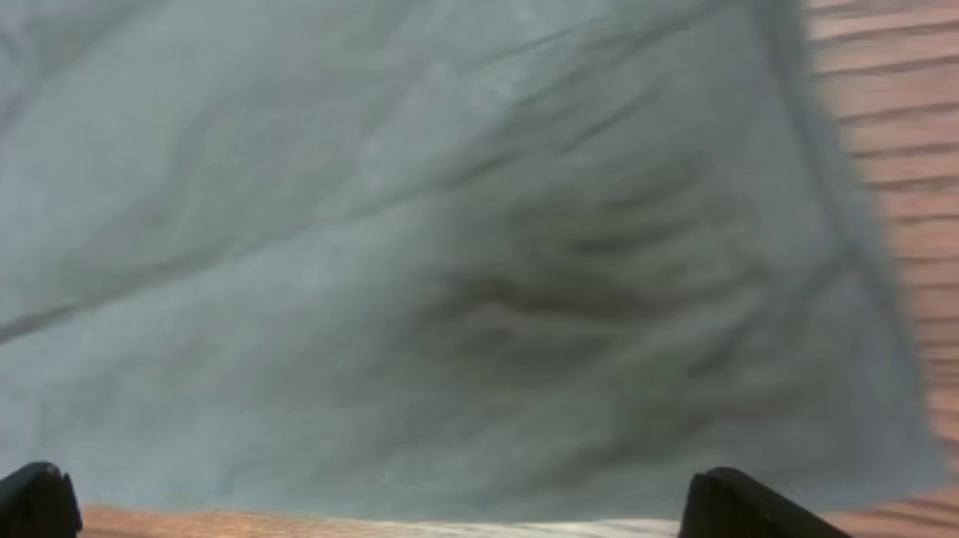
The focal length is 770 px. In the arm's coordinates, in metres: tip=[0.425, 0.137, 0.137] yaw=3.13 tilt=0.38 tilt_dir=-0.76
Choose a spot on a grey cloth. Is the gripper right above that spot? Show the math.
Grey cloth: at (235, 154)
Spot straight below the gripper: (512, 265)
Gap right in the image ≈ -0.087 m
Gap up in the image ≈ 0.031 m
Image right, in the arm's axes = (cos(yaw), sin(yaw)) = (cos(3.13), sin(3.13)) = (-1.000, 0.012)
Image up, in the arm's axes = (-sin(yaw), cos(yaw)) = (-0.012, -1.000)
Move = gap right × image right + gap up × image up = -0.087 × (-1.000, 0.012) + 0.031 × (-0.012, -1.000) = (0.087, -0.032) m
Goal = tip + move = (0.425, 0.137) + (0.087, -0.032) = (0.512, 0.105) m
Distance to move = √(0.087² + (-0.032)²) = 0.093 m
Lined up (within 0.02 m)? 0.093 ≥ 0.02, so no
